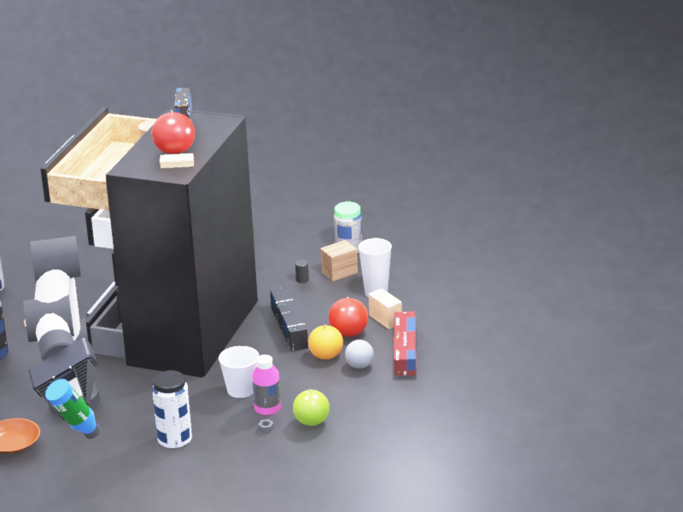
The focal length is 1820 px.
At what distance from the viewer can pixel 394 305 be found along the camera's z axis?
12.341ft

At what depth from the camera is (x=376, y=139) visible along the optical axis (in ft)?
14.942

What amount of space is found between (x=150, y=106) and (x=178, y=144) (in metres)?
1.291

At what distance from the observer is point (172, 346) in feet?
11.910

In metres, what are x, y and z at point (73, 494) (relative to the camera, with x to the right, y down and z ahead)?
(-0.488, 0.435, 3.325)

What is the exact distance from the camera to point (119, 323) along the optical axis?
3810 millimetres

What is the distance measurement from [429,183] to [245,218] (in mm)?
715

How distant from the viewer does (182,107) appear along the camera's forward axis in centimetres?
358.1

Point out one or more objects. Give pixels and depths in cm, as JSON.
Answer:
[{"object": "cup", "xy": [238, 369], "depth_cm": 353.3}]

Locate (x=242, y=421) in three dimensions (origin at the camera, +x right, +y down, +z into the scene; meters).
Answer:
(-0.191, 0.318, 3.510)

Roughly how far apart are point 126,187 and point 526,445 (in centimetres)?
90.0

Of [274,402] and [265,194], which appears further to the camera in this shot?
[265,194]

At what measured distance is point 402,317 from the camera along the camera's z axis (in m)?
3.744

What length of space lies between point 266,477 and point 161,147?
2.205 ft

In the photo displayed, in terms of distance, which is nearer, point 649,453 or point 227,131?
point 649,453

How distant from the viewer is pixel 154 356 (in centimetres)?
365.8

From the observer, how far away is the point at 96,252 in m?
4.105

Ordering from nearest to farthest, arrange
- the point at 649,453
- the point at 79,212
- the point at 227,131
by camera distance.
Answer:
the point at 649,453
the point at 227,131
the point at 79,212
